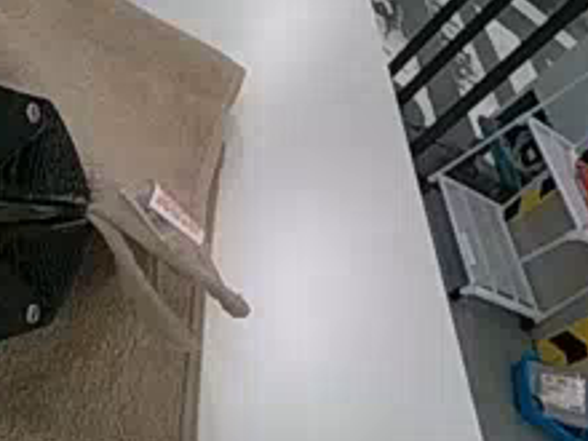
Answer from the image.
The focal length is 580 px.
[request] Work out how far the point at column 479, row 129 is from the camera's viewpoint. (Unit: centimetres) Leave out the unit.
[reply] 288
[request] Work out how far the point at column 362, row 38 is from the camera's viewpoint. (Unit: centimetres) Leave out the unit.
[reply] 71
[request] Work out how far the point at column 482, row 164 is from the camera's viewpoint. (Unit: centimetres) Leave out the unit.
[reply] 279
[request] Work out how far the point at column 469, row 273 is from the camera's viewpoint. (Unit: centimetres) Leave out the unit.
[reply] 208
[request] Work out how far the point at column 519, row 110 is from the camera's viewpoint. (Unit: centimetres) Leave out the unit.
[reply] 270
